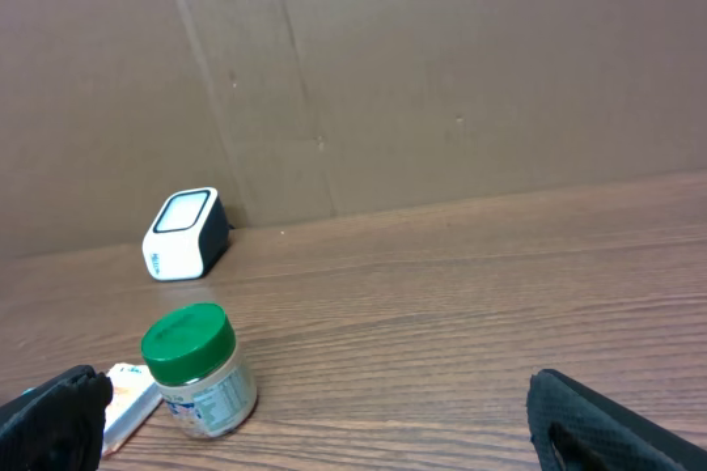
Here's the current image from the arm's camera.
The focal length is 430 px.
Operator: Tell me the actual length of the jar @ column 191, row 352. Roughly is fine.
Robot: 10 cm
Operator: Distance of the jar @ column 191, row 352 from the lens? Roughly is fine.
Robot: 29 cm
